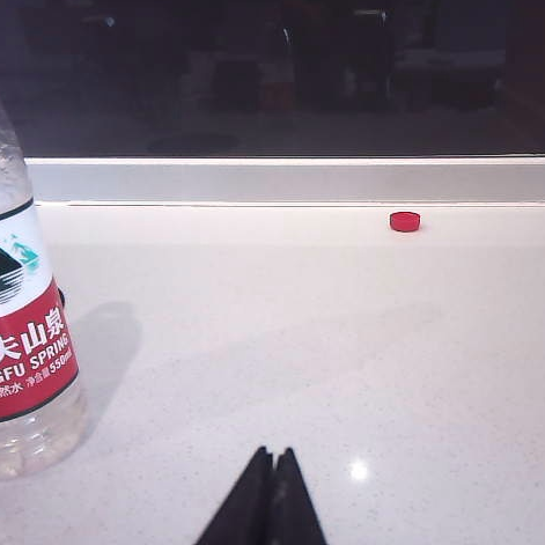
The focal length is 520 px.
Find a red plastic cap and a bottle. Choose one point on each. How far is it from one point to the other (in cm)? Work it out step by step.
Red plastic cap: pixel (406, 221), depth ≈ 56.3 cm
Bottle: pixel (17, 411), depth ≈ 23.8 cm
Offset in the image plane ≈ 25.1 cm
Depth offset = 56.3 - 23.8 = 32.5 cm
Straight-line distance = sqrt(offset in the image plane^2 + depth offset^2) = sqrt(25.1^2 + 32.5^2) = 41.1 cm
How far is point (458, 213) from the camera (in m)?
0.612
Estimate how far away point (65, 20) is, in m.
0.598
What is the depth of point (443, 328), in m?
0.378
